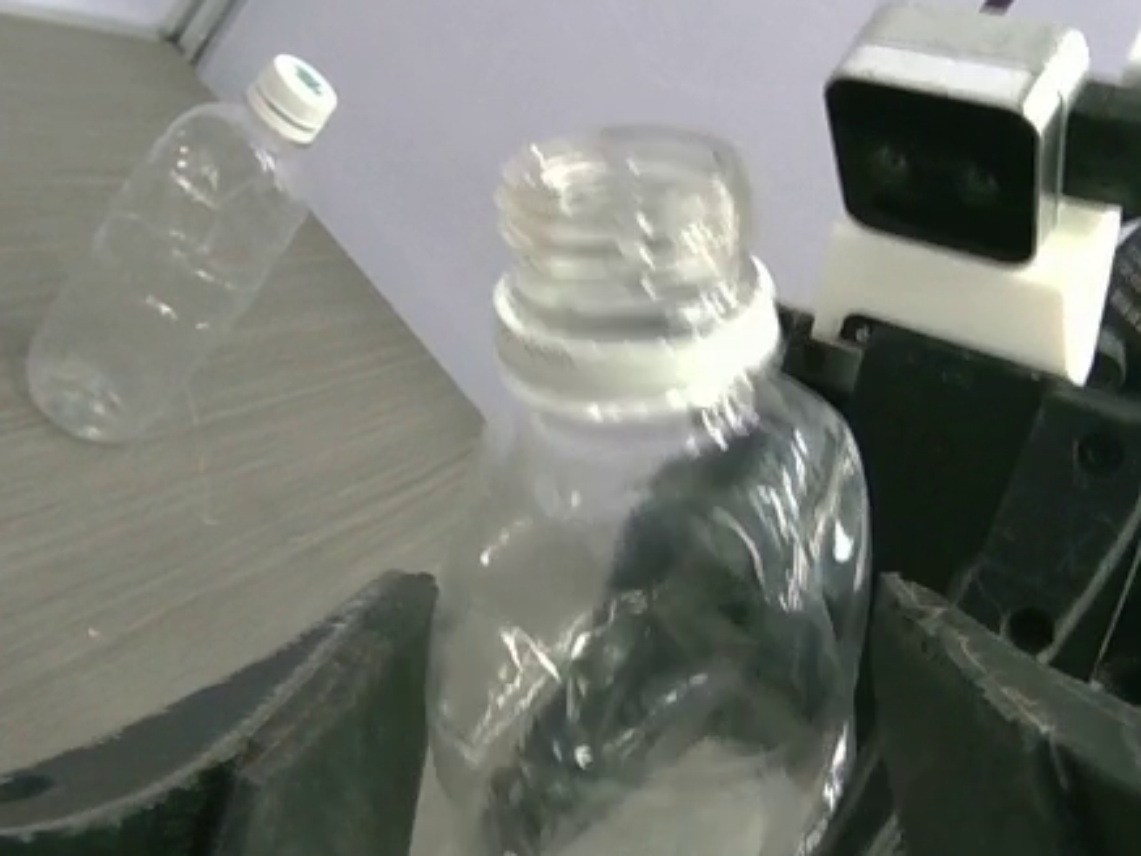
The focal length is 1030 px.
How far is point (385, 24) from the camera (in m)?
0.77
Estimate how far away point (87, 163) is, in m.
0.62
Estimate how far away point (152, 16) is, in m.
0.80
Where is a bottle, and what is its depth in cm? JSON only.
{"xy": [210, 212], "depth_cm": 43.4}
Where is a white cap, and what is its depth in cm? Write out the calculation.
Position in the image: (291, 95)
Opposite edges: (268, 124), (318, 74)
Apparent size = √((318 - 268)² + (124 - 74)²) = 71 px
Real size ≈ 2.9 cm
Depth = focal length × real size / apparent size = 1030 × 2.9 / 71 = 42.1 cm
